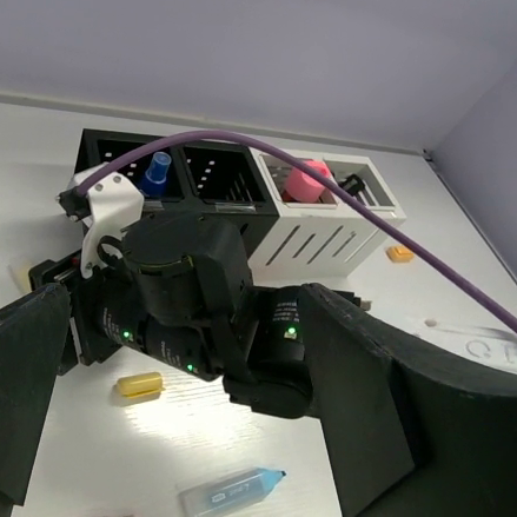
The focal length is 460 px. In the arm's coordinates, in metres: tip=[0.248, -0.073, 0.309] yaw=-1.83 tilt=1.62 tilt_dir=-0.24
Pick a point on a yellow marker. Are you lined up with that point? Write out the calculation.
Yellow marker: at (143, 384)
Where the gripper would land, going straight down: (66, 501)
Error right in the image ≈ 0.050 m
Error up in the image ≈ 0.097 m
Image right, in the arm's axes = (cos(yaw), sin(yaw)) = (cos(-1.83), sin(-1.83)) = (-0.256, -0.967)
Image up, in the arm's axes = (-sin(yaw), cos(yaw)) = (0.967, -0.256)
Move = error right * image right + error up * image up = 0.050 * (-0.256, -0.967) + 0.097 * (0.967, -0.256) = (0.081, -0.073) m
Goal = tip + move = (0.248, -0.073) + (0.081, -0.073) = (0.329, -0.146) m
Distance to move = sqrt(0.081^2 + (-0.073)^2) = 0.109 m
Lined up (within 0.02 m)? 0.109 >= 0.02, so no
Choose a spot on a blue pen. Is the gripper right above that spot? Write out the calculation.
Blue pen: at (224, 496)
Where the gripper would land, going straight down: (66, 501)
Error right in the image ≈ 0.130 m
Error up in the image ≈ 0.012 m
Image right, in the arm's axes = (cos(yaw), sin(yaw)) = (cos(-1.83), sin(-1.83)) = (-0.256, -0.967)
Image up, in the arm's axes = (-sin(yaw), cos(yaw)) = (0.967, -0.256)
Move = error right * image right + error up * image up = 0.130 * (-0.256, -0.967) + 0.012 * (0.967, -0.256) = (-0.022, -0.129) m
Goal = tip + move = (0.248, -0.073) + (-0.022, -0.129) = (0.226, -0.202) m
Distance to move = sqrt((-0.022)^2 + (-0.129)^2) = 0.131 m
Lined up (within 0.02 m)? 0.131 >= 0.02, so no
